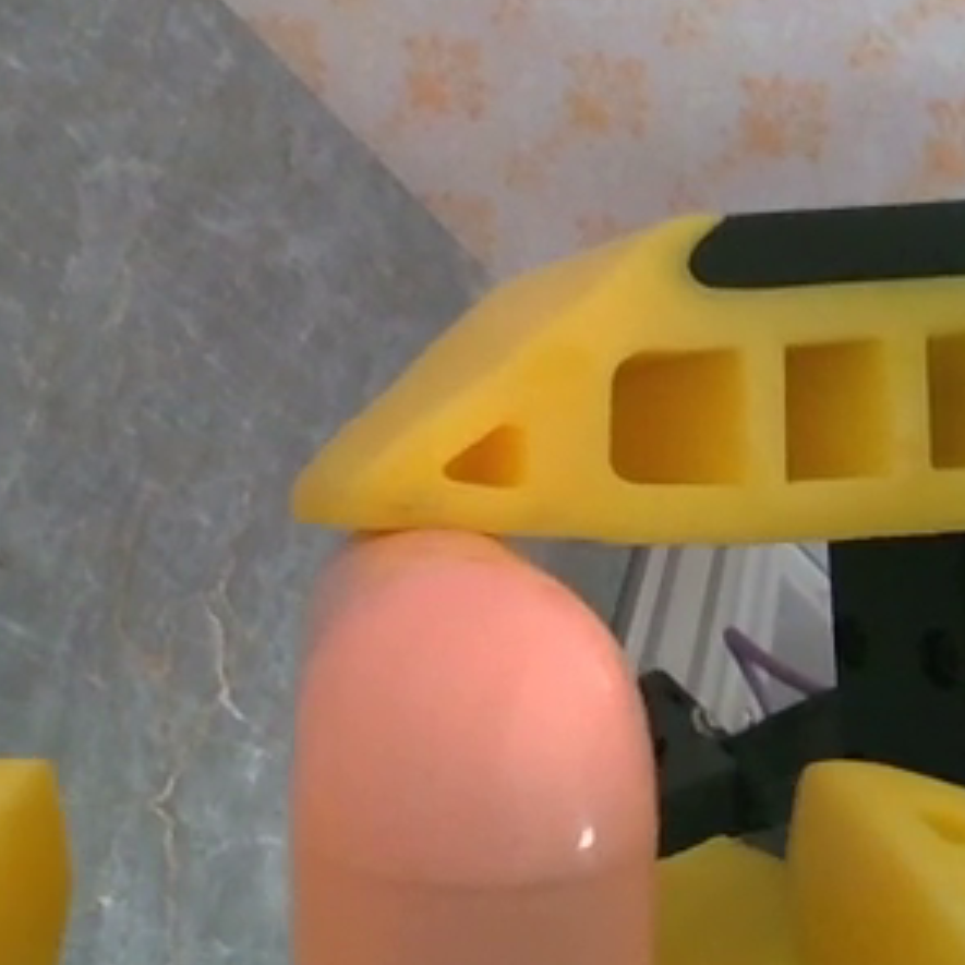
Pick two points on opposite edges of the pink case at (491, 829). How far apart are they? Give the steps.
Real span ≈ 2.1 cm
Edge pixels: (292, 829), (655, 829)
Span in the image = 655 - 292 = 363 px
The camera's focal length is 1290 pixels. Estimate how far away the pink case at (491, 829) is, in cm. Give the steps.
Distance = focal length × real span / span in the image = 1290 × 2.1 / 363 = 7.5 cm
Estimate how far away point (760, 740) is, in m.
0.469
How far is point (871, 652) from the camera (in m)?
0.154
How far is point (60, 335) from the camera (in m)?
0.476
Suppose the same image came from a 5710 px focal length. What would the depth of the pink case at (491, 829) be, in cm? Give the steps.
Distance = focal length × real span / span in the image = 5710 × 2.1 / 363 = 33.0 cm
